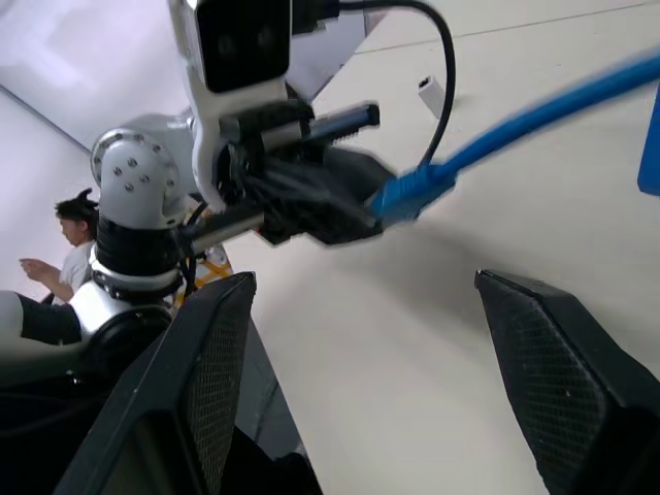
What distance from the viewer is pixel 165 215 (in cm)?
27.5

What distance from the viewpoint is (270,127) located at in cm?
17.1

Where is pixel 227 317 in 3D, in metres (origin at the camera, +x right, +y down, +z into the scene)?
(-0.019, 0.013, 0.078)

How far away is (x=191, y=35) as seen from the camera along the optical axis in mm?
157

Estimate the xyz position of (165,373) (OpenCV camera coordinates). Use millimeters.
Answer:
(-24, 19, 62)

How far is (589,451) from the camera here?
2.39 inches

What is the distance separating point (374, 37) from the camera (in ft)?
2.168

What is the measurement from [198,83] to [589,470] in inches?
7.13

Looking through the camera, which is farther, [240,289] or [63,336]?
[63,336]

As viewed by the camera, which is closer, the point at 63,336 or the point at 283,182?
the point at 283,182

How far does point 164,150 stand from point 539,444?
24.5 centimetres

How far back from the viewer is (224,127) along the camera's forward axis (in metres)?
0.178

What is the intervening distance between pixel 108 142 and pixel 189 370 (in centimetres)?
24.0

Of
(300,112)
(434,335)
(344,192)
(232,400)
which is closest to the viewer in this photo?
(232,400)

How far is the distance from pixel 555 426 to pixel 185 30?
174 mm

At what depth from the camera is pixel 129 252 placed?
28.8 centimetres

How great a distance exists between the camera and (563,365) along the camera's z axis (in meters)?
0.066

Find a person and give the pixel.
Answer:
(78, 270)
